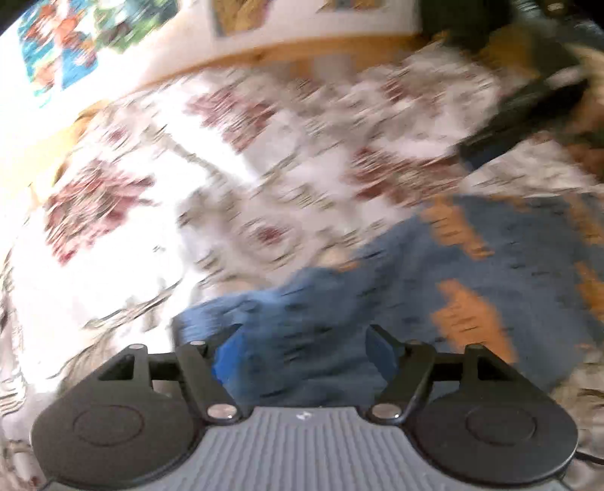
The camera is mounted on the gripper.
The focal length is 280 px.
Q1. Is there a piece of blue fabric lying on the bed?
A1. Yes, a piece of blue fabric is lying on the bed.

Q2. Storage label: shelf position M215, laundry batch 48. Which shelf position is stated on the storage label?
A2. Shelf position M215.

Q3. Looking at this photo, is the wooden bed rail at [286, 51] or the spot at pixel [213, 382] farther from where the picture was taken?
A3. The wooden bed rail at [286, 51].

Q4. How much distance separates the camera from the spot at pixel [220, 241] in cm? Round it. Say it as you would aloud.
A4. Twenty-five centimetres.

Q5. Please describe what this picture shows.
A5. The picture shows a gripper with two dark jaws in front of a bed, on which a crumpled blue cloth with orange patches lies over a pale, patterned cover.

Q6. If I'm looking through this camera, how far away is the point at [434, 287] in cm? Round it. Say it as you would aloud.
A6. Twenty centimetres.

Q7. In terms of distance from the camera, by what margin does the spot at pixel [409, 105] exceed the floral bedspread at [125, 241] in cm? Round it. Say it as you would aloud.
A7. Twenty-three centimetres.

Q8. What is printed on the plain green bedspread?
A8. The bedspread is not plain green; it is whitish with a reddish floral pattern.

